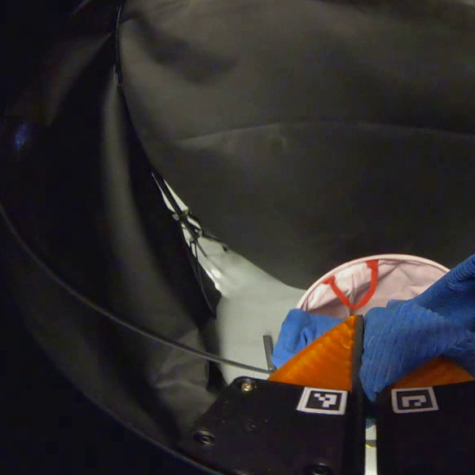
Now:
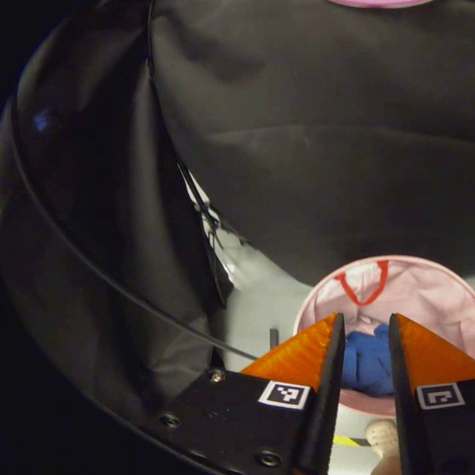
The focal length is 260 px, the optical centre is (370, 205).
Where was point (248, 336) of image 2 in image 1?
[242, 344]
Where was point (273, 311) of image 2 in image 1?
[264, 317]
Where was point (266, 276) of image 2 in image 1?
[252, 282]
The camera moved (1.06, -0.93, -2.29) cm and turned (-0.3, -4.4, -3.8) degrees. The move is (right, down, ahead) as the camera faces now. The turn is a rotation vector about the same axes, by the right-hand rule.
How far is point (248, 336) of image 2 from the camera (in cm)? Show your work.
Same point in image 1: (242, 344)
Lens distortion: too large to triangulate
Depth ≈ 63.6 cm
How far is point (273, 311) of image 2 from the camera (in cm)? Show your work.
Same point in image 1: (264, 317)
Lens distortion: too large to triangulate
Depth ≈ 70.0 cm
